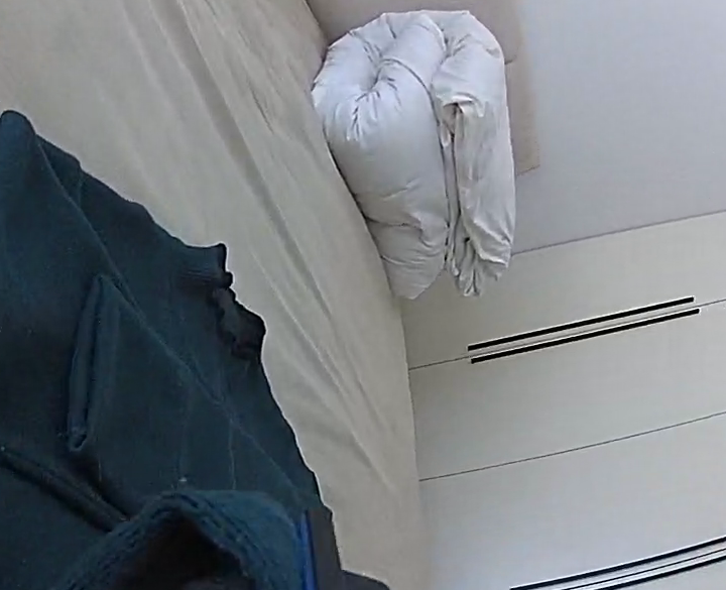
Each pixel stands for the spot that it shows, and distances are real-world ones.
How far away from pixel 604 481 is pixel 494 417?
18.74 inches

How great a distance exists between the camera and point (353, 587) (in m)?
0.089

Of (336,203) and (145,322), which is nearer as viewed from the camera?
(145,322)

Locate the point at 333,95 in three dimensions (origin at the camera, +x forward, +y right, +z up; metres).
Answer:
(1.340, -0.057, 0.447)

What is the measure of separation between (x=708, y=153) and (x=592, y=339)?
942mm

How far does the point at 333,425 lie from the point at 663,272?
7.018 feet

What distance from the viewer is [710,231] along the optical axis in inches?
97.38

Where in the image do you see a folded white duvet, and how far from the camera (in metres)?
(417, 151), 1.320 metres

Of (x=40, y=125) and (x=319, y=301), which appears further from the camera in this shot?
(x=319, y=301)

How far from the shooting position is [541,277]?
2.551m

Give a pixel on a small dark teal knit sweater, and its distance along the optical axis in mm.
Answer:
(34, 393), 229 mm

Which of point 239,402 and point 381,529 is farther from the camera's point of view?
point 381,529

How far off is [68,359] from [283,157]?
2.168 ft

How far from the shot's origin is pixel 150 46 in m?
0.478

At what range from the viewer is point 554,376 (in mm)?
2255

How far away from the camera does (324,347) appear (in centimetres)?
79.6

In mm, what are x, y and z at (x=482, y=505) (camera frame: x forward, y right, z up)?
(2006, 422, -703)

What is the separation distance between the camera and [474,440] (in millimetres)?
2176

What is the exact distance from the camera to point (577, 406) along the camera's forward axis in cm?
214.7
